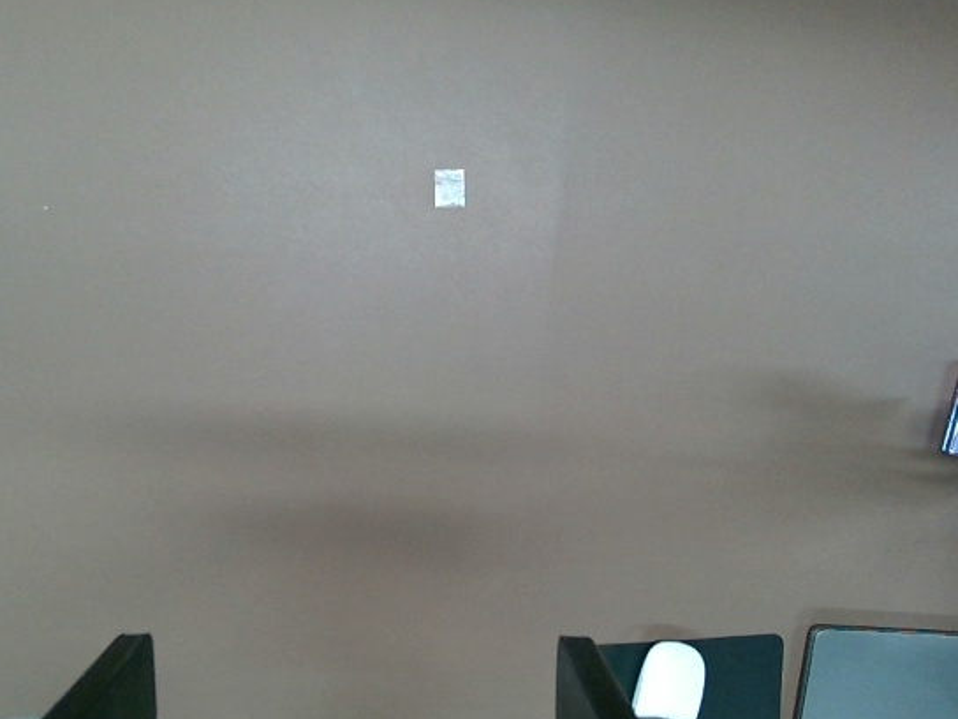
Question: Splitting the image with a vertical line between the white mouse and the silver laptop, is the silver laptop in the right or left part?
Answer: right

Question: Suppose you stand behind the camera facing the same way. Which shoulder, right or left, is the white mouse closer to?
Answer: right

